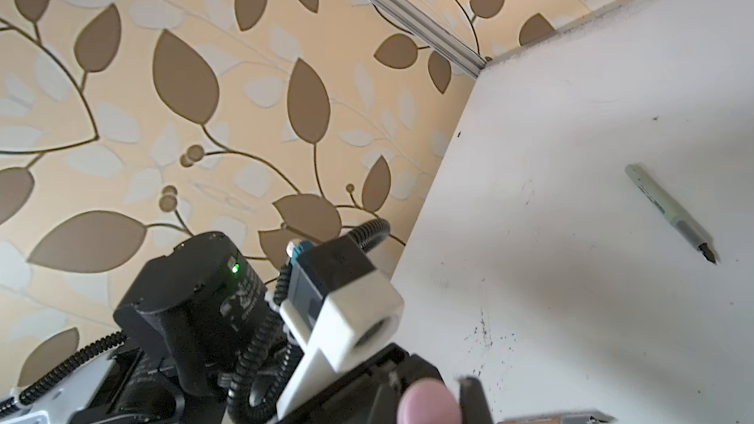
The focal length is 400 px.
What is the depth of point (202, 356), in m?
0.232
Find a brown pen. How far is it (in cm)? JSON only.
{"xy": [551, 423], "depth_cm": 34.0}
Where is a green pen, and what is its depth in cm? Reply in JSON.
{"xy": [667, 211], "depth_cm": 33.2}
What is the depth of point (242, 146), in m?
0.736
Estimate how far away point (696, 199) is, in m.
0.322
